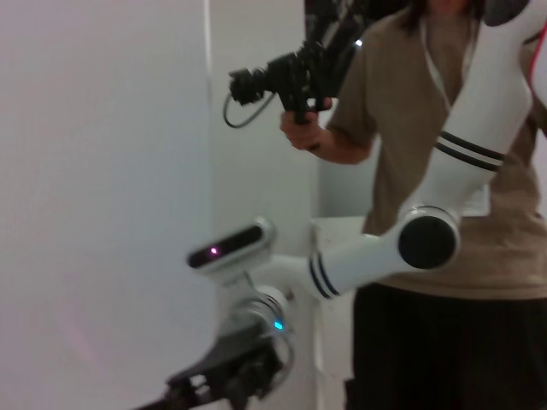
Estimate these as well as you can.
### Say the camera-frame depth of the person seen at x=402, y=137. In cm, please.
Approx. 103.8 cm.

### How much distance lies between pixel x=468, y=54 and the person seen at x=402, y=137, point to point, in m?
Approx. 0.189 m.

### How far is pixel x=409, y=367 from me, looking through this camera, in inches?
Approx. 44.0 in.

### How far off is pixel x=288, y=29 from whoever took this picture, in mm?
Approx. 1990 mm.

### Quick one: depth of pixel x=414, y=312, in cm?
Approx. 109.7 cm.

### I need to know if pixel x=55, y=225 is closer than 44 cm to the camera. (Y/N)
N.

